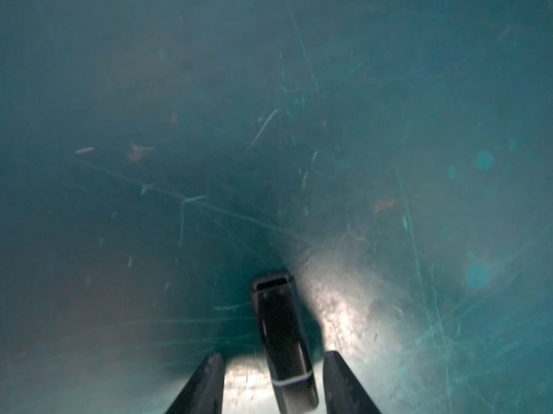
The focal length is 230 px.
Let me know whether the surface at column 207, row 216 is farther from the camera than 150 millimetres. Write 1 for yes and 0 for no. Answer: 0
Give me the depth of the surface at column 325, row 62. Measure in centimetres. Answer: 8.5 centimetres
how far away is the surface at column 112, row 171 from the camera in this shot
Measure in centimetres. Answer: 8.2 centimetres
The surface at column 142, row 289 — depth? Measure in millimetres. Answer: 88 millimetres
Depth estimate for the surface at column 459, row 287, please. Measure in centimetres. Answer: 10.0 centimetres
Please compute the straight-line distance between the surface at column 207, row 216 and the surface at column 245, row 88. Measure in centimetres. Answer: 4.5 centimetres
